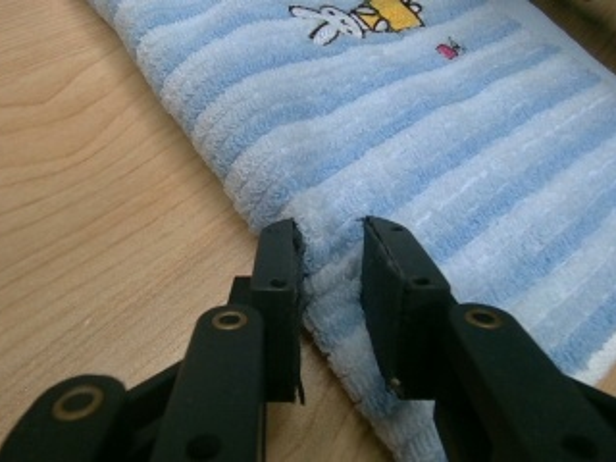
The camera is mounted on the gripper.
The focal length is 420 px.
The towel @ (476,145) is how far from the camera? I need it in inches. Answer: Its depth is about 5 inches.
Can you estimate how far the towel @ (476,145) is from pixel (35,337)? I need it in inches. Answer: Roughly 5 inches.
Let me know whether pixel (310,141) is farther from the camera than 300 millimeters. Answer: Nope.
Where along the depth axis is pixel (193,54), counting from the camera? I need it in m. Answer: It's 0.12 meters away.
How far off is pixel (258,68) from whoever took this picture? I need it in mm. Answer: 125 millimeters, roughly.
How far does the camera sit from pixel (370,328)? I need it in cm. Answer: About 9 centimeters from the camera.
